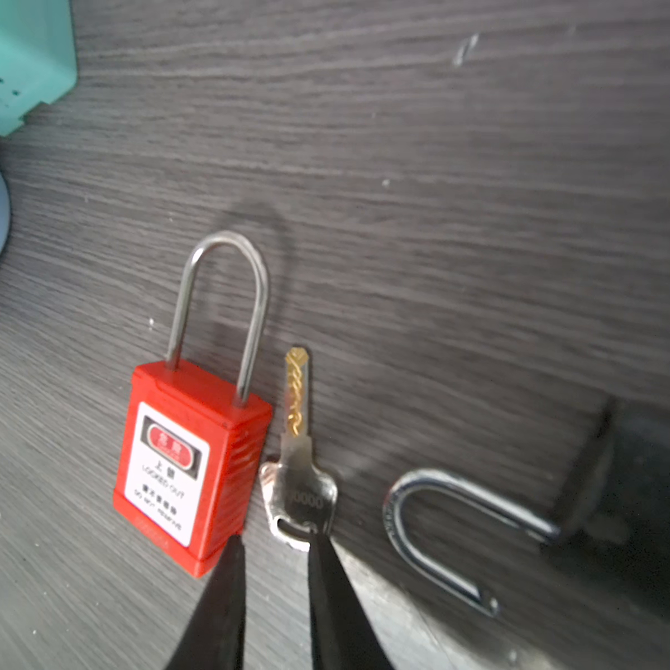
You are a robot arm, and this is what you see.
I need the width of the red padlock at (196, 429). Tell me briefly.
To fit around the red padlock at (196, 429), the fingers should spread 4.1 cm.
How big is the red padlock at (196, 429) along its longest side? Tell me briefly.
The true length of the red padlock at (196, 429), not its pixel size, is 8.5 cm.
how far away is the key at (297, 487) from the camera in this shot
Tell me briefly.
From the lens, the key at (297, 487) is about 10.6 cm away.
